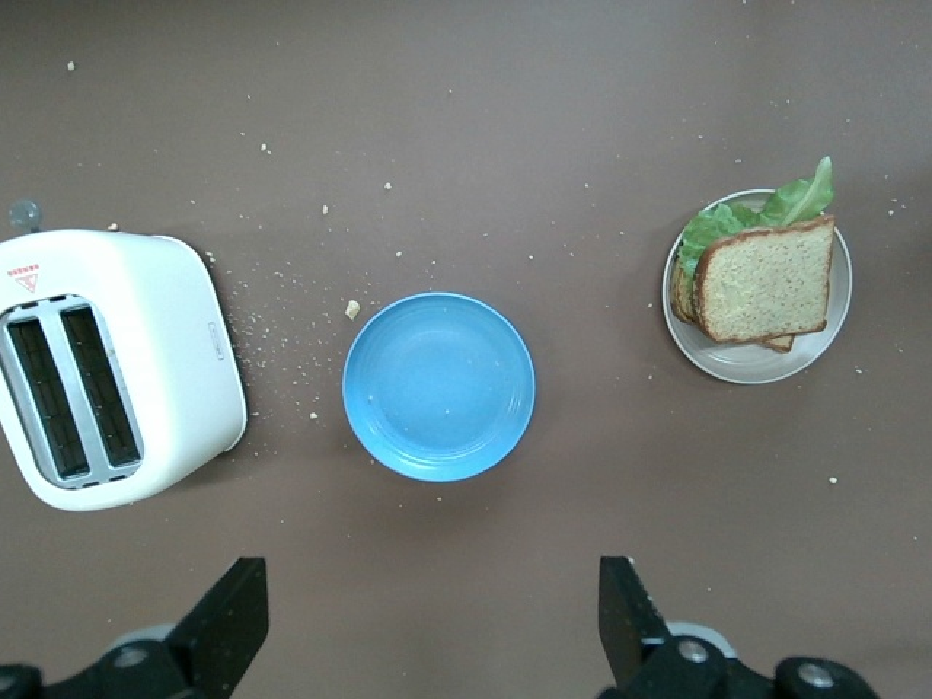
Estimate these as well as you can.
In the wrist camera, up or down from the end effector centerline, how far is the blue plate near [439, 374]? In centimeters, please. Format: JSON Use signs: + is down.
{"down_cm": -0.4}
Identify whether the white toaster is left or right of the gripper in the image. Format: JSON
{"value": "left"}
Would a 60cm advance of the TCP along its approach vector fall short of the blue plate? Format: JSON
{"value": false}
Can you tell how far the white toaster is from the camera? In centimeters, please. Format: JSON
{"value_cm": 43.2}
